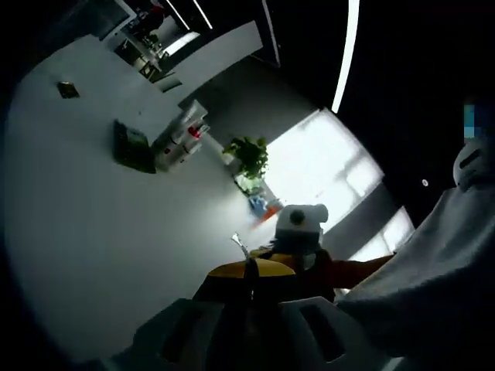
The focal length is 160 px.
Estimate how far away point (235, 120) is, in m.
2.884
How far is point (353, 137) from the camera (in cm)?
244.7
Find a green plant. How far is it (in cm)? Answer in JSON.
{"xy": [251, 154], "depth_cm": 126.4}
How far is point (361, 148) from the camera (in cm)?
237.9
